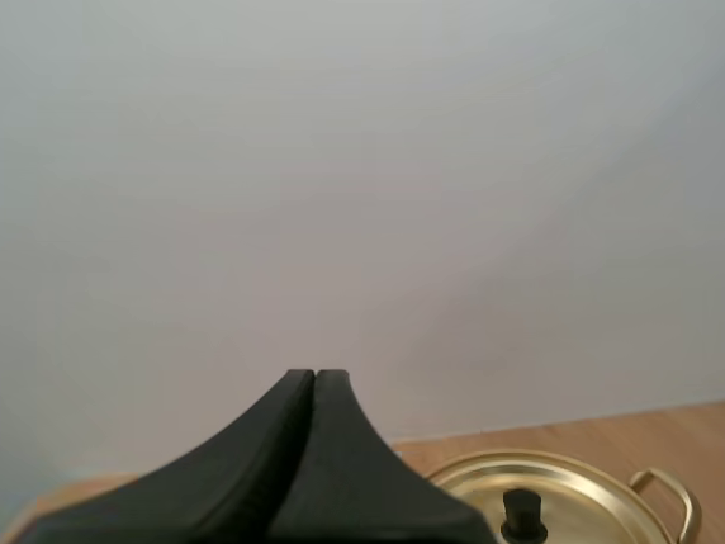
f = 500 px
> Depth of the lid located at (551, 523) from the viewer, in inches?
About 12.2 inches
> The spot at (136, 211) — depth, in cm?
About 47.1 centimeters
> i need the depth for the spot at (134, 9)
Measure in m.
About 0.422 meters
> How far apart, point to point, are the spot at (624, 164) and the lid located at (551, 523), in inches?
About 13.5 inches
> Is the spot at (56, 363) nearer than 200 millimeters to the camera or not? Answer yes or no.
No
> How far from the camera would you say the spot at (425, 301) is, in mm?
About 508 millimeters
